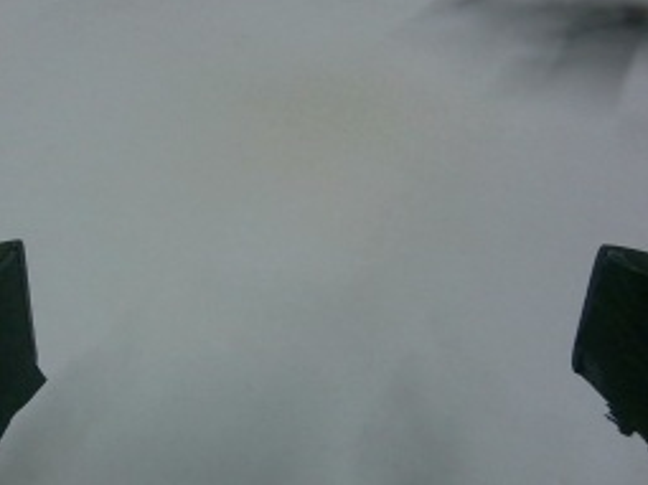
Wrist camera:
Determine whether pixel (x=311, y=293) is positioned at a distance of less than 30 centimetres from the camera.
[a] No
[b] Yes
-> b
Is it the case that pixel (x=90, y=206) is closer to the camera than pixel (x=412, y=392)?
[a] Yes
[b] No
-> b
How far away does pixel (x=636, y=331) sit from the point where this was shot?
[a] 16 centimetres
[b] 31 centimetres
[c] 4 centimetres
[d] 8 centimetres
-> d
Let me know the depth of pixel (x=191, y=435).
[a] 7 centimetres
[b] 15 centimetres
[c] 11 centimetres
[d] 5 centimetres
-> b
how far apart pixel (x=191, y=435) and pixel (x=595, y=186)
[a] 15 centimetres
[b] 21 centimetres
-> b
Is pixel (x=24, y=377) farther from the camera than pixel (x=595, y=186), or is it the other way around?
[a] pixel (x=595, y=186)
[b] pixel (x=24, y=377)
-> a
How far is pixel (x=90, y=206) away from pixel (x=412, y=392)?
[a] 14 centimetres
[b] 21 centimetres
[c] 31 centimetres
-> a
